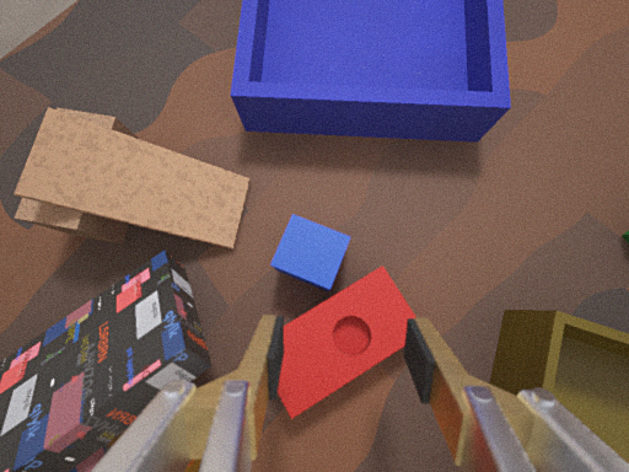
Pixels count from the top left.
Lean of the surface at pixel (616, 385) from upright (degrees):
90
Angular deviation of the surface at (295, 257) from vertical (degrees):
90
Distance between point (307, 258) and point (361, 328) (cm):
4.7
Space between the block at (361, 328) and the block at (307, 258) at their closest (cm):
0.3
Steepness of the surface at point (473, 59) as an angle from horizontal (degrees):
90
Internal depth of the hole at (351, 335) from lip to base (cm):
0.8
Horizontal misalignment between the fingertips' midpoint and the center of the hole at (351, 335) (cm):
0.8
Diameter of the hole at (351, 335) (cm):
1.9
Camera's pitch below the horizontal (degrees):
78
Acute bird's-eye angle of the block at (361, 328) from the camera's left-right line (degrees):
31
